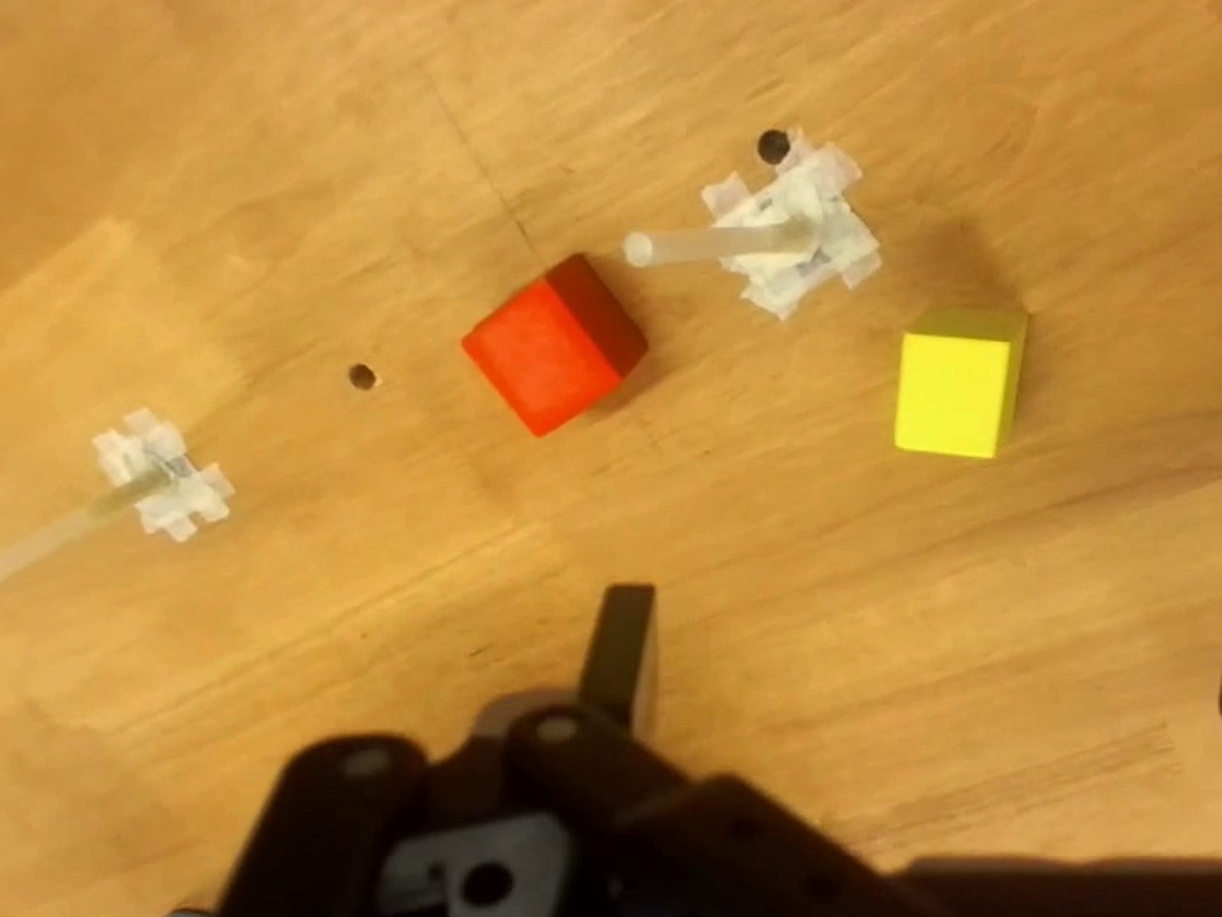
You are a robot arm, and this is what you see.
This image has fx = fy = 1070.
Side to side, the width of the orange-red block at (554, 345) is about 4.4cm.
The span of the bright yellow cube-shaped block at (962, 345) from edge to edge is 3.1cm.
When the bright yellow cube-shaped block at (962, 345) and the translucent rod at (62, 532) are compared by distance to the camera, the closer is the bright yellow cube-shaped block.
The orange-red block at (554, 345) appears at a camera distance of 30.9cm.
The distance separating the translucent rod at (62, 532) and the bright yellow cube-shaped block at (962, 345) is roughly 29.0cm.
